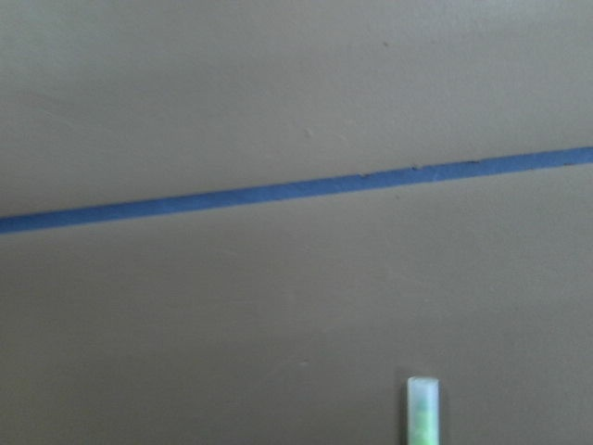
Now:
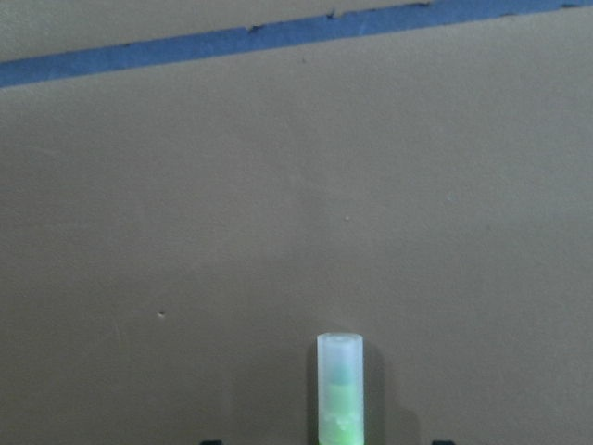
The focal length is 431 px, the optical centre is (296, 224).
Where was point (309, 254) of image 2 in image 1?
[400, 323]
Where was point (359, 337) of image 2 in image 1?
[436, 380]
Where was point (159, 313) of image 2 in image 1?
[303, 360]
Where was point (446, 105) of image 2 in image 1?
[489, 227]
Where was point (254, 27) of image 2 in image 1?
[366, 174]
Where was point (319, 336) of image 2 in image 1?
[409, 379]
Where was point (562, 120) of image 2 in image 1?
[565, 239]
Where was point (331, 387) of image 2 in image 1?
[418, 413]
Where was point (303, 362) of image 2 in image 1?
[397, 394]
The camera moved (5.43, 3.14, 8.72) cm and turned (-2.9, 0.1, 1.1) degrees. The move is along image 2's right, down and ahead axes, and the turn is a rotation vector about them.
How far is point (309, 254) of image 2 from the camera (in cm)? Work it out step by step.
In image 1: (400, 323)
Lens distortion: small
Corrected for the turn = (400, 323) rotated by (2.9, -0.1, -1.1) degrees = (400, 298)
Parallax in x = 400 − 309 = 91 px
Pixels from centre = 400 − 296 = 104 px
Depth = (focal length × move right − pixels from centre × move ahead) ÷ parallax = (431 × 5.43 − 104 × 8.72) ÷ 91 = (2340.33 − 906.88) ÷ 91 = 1433.45 ÷ 91 = 15.8 cm
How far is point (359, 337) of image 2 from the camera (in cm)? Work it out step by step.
In image 1: (436, 380)
Lens distortion: small
Corrected for the turn = (436, 380) rotated by (2.9, -0.1, -1.1) degrees = (436, 353)
Parallax in x = 436 − 359 = 77 px
Pixels from centre = 436 − 296 = 140 px
Depth = (focal length × move right − pixels from centre × move ahead) ÷ parallax = (431 × 5.43 − 140 × 8.72) ÷ 77 = (2340.33 − 1220.8) ÷ 77 = 1119.53 ÷ 77 = 14.5 cm
